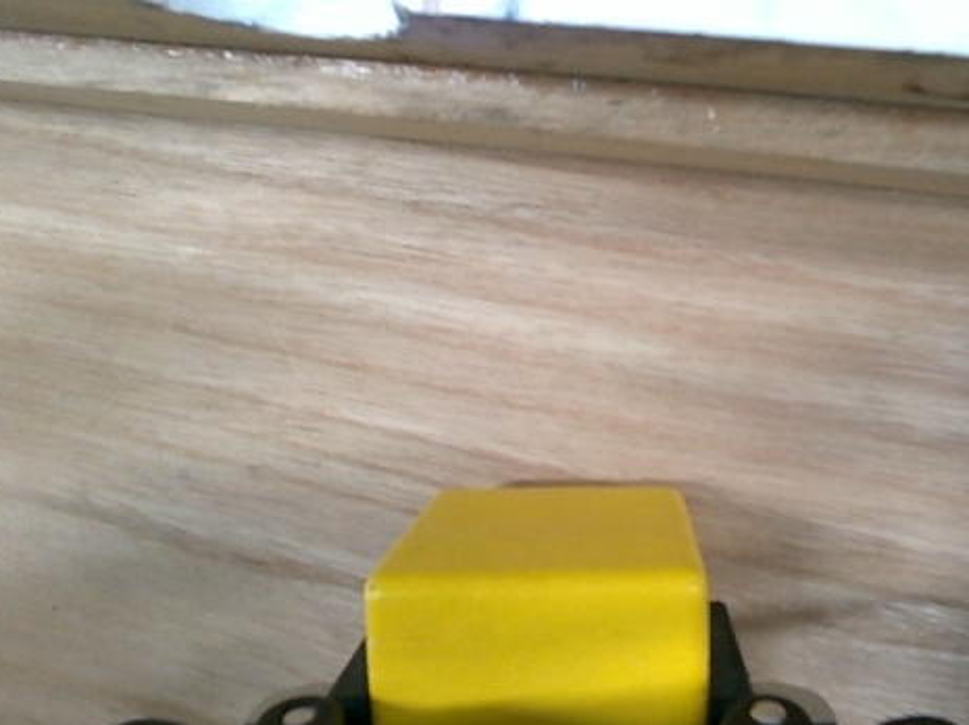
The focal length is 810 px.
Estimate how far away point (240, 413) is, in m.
0.184
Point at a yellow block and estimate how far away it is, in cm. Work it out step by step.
Position in the image: (540, 621)
Opposite edges: (369, 677), (707, 677)
Size in the image = 707 - 369 = 338 px
Real size ≈ 4.7 cm
Distance = focal length × real size / size in the image = 810 × 4.7 / 338 = 11.3 cm
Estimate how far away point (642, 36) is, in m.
0.098
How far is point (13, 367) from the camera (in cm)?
19.1
